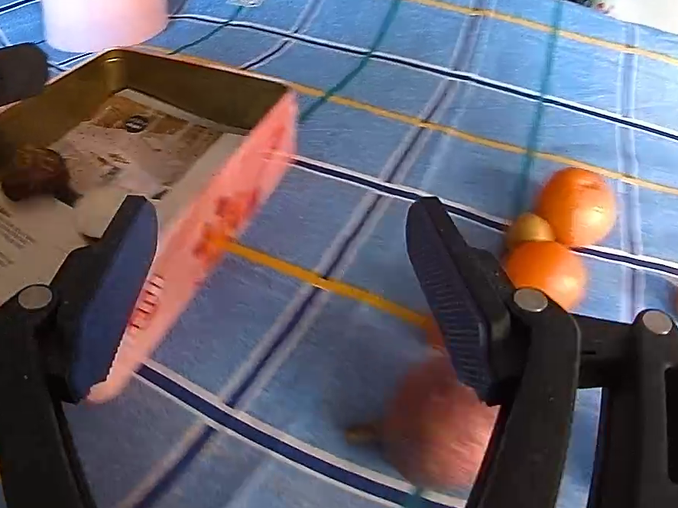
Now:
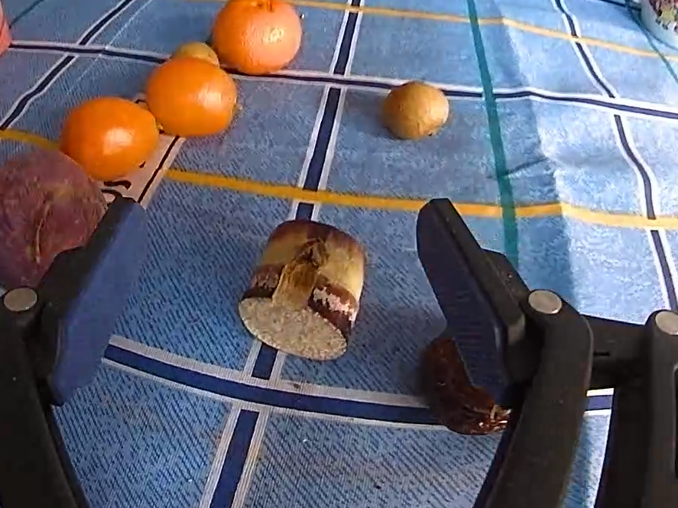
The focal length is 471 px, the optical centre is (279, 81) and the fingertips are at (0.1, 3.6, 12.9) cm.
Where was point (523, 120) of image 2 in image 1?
out of view
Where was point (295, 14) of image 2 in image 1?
[613, 193]
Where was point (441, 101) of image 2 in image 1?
out of view
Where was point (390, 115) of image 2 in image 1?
out of view
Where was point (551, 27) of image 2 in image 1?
out of view
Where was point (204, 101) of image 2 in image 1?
[563, 285]
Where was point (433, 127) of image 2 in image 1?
out of view
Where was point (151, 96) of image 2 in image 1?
[515, 271]
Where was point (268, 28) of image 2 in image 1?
[594, 207]
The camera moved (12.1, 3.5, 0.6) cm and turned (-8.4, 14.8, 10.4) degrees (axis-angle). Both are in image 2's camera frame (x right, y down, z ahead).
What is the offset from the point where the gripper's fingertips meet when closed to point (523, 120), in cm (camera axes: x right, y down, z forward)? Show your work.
Same point in image 1: out of view, so can't triangulate
Depth: about 20.3 cm
Right of the camera: about 11.6 cm
Down from the camera: about 1.9 cm
Offset = (right, down, depth) - fingertips = (11.6, 1.9, 20.3) - (0.1, 3.6, 12.9) = (11.5, -1.7, 7.4) cm
Would closing now pinch that exact spot? no
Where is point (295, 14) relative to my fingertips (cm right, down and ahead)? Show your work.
Same point in image 1: (613, 193)
Lens distortion: too large to triangulate
Depth: about 24.0 cm
Right of the camera = (x - centre x) * depth / focal length = (295 - 279) * 24.0 / 471 = 0.8 cm
Down from the camera = (y - centre y) * depth / focal length = (14 - 81) * 24.0 / 471 = -3.4 cm
Offset = (right, down, depth) - fingertips = (0.8, -3.4, 24.0) - (0.1, 3.6, 12.9) = (0.7, -7.0, 11.1) cm
Would closing now pinch that exact spot? no
